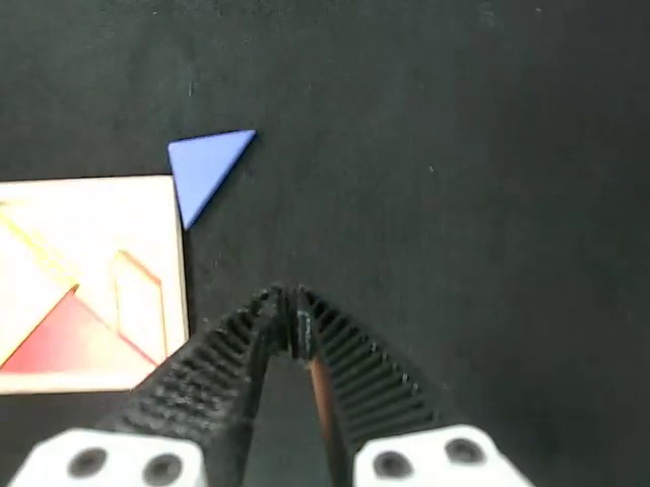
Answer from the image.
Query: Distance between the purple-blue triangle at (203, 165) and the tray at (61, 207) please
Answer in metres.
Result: 0.088 metres
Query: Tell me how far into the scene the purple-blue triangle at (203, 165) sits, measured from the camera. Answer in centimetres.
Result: 25.5 centimetres
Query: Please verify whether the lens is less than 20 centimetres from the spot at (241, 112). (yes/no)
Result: No
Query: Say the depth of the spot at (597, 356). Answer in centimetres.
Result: 26.8 centimetres
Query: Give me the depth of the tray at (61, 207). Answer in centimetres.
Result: 26.6 centimetres
